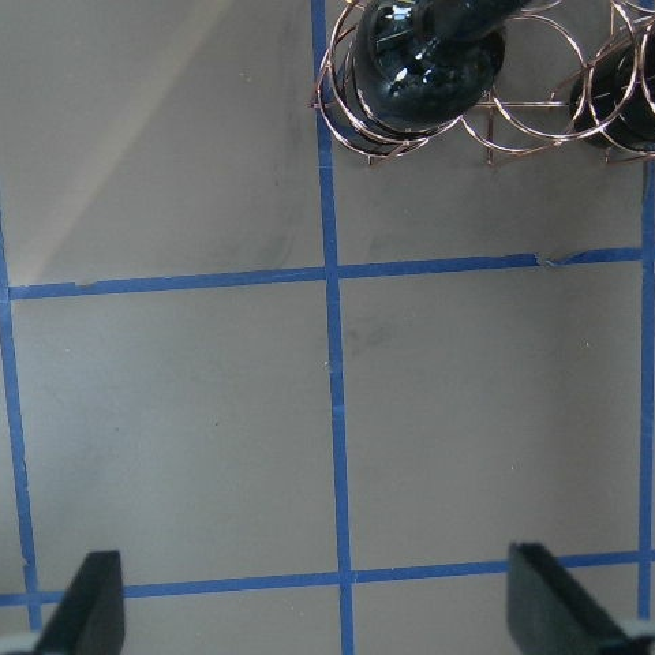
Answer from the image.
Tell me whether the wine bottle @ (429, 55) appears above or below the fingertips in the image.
The wine bottle @ (429, 55) appears above the fingertips in the image.
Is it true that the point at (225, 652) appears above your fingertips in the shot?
No.
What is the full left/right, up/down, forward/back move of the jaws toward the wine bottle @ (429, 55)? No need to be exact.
Looks like 61 millimeters to the right, 168 millimeters up and 135 millimeters forward.
